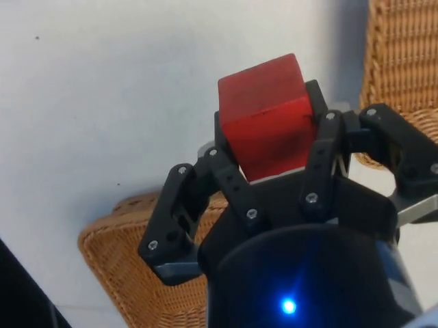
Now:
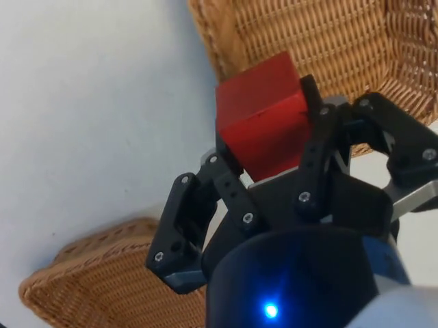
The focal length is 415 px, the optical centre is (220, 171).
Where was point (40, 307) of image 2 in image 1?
[94, 255]
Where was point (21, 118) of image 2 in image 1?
[136, 57]
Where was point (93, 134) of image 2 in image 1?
[199, 89]
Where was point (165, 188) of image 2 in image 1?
hidden
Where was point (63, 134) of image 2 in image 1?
[170, 83]
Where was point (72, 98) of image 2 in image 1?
[195, 47]
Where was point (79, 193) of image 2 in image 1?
[161, 147]
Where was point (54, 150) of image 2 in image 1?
[155, 97]
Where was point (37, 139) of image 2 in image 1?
[143, 81]
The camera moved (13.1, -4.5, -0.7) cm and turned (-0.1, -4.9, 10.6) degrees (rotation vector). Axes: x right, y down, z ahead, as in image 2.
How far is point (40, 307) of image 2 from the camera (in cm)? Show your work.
Match in image 1: (94, 255)
Lens distortion: small
With the camera's turn undone = (94, 255) rotated by (0.1, 4.9, -10.6) degrees = (149, 271)
Disparity in x = 149 - 40 = 109 px
Pixels from centre = 149 - 220 = -71 px
Depth = (focal length · move right - pixels from centre · move ahead) / disparity = (415 · 13.1 - (-71) · (-0.7)) / 109 = (5436.5 - 49.7) / 109 = 5386.8 / 109 = 49.4 cm
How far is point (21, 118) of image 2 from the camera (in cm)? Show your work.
Match in image 1: (136, 57)
Lens distortion: small
With the camera's turn undone = (136, 57) rotated by (0.1, 4.9, -10.6) degrees = (153, 72)
Disparity in x = 153 - 21 = 132 px
Pixels from centre = 153 - 220 = -67 px
Depth = (focal length · move right - pixels from centre · move ahead) / disparity = (415 · 13.1 - (-67) · (-0.7)) / 132 = (5436.5 - 46.9) / 132 = 5389.6 / 132 = 40.8 cm
